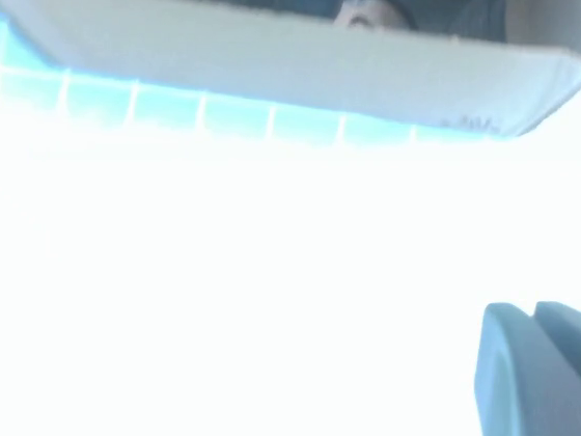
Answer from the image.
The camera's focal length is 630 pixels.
Is the camera more than 200 millimetres away from the spot at pixel x=504, y=52? True or false? Answer: True
I'd like the distance from the camera to the spot at pixel x=120, y=260. Give it in millimeters. Answer: 430
So how far away from us is the spot at pixel x=211, y=317 in this picture (millimeters)? Answer: 419
How far does the spot at pixel x=344, y=375 sit from the spot at pixel x=504, y=52 (millimeters)? Answer: 216
Tell me the distance from the camera to the spot at pixel x=81, y=352. Give it in millimeters. Answer: 419
